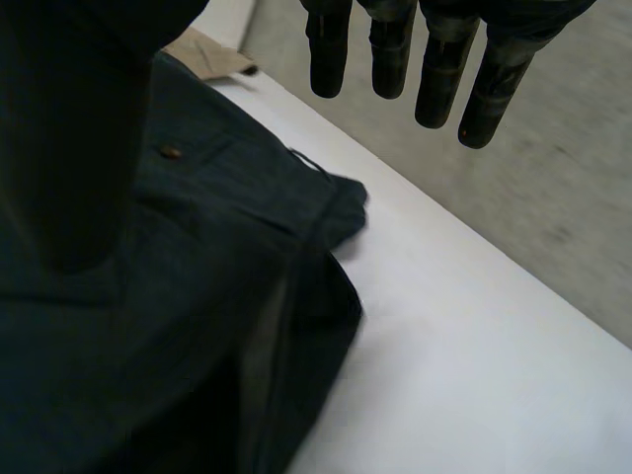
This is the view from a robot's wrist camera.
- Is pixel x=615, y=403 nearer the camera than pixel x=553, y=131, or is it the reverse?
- Pixel x=615, y=403.
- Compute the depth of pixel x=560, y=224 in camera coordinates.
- About 55.9 cm.
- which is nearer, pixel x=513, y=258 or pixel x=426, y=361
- Pixel x=426, y=361.
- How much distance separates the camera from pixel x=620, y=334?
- About 52.9 cm.
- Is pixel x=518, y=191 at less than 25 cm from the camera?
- Nope.
